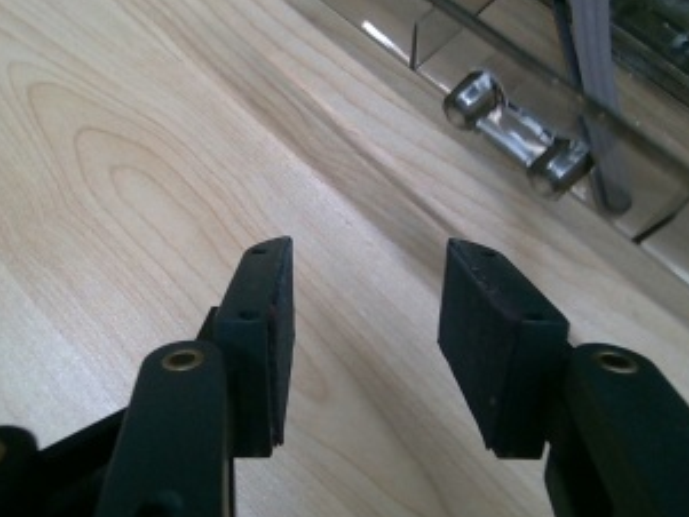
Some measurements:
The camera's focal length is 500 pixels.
Query: Which has the larger distance to the camera, the point at (420, 444) or the chrome handle at (516, 133)? Tell me briefly.
Result: I'd go with the point at (420, 444).
Query: Which has the larger distance to the camera, the point at (310, 488) or the point at (360, 126)? Tell me briefly.
Result: I'd go with the point at (360, 126).
Query: Which has the larger distance to the camera, the point at (481, 399) or the point at (680, 62)? Tell me briefly.
Result: I'd go with the point at (680, 62).
